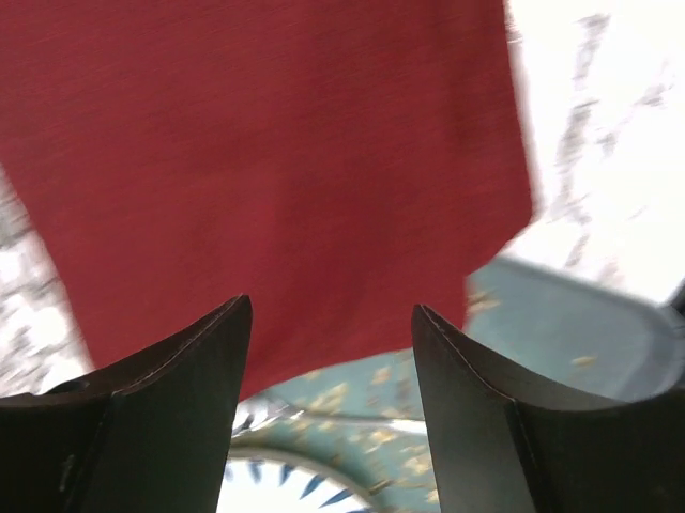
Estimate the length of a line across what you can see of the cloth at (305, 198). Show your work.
Real size ≈ 27.6 cm
Edge pixels: (20, 198), (529, 198)
Apparent size = 529 − 20 = 509 px
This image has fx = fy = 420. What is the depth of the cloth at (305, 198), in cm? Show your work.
Depth = focal length × real size ÷ apparent size = 420 × 27.6 ÷ 509 = 22.8 cm
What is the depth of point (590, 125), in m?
0.206
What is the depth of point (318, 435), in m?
0.288
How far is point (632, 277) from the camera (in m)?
0.239
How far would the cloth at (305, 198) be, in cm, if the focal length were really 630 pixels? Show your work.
Depth = focal length × real size ÷ apparent size = 630 × 27.6 ÷ 509 = 34.2 cm
